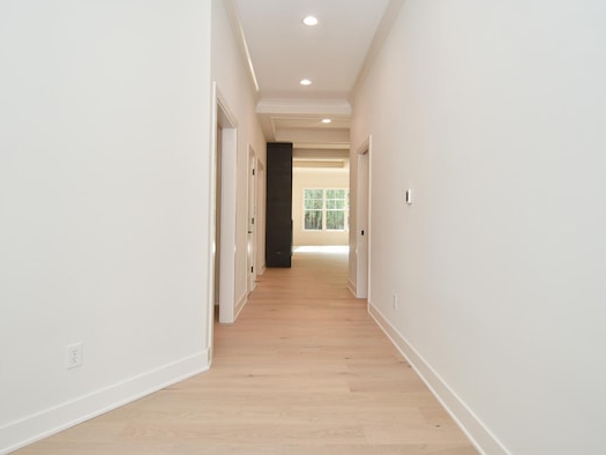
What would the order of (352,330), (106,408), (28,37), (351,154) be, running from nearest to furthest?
(28,37) → (106,408) → (352,330) → (351,154)

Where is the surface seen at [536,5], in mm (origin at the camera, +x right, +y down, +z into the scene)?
(838, -799, 1267)

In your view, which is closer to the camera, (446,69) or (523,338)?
(523,338)

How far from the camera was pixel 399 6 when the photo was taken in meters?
2.83

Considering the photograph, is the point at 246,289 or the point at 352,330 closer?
the point at 352,330

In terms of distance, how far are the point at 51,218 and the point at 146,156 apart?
2.00 ft

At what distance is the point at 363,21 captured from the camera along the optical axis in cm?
318

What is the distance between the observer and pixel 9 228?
1.58 metres

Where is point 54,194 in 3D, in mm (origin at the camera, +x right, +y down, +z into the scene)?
(-1203, -160, 1697)

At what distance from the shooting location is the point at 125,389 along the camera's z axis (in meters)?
1.99

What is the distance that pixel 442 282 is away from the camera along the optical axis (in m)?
2.07

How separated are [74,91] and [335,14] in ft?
7.47

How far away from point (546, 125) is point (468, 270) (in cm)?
80

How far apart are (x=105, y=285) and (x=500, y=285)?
194 centimetres

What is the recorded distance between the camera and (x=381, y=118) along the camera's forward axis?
3.48 m

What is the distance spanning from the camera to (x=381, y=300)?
349 cm

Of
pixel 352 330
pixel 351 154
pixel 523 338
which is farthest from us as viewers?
pixel 351 154

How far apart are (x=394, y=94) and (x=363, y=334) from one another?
2.16 metres

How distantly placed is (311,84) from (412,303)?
3.33 meters

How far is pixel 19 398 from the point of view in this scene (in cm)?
162

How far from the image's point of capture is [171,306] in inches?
88.3

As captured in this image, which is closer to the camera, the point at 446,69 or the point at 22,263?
the point at 22,263

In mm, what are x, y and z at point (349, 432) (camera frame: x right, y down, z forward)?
(228, 1011, 1763)
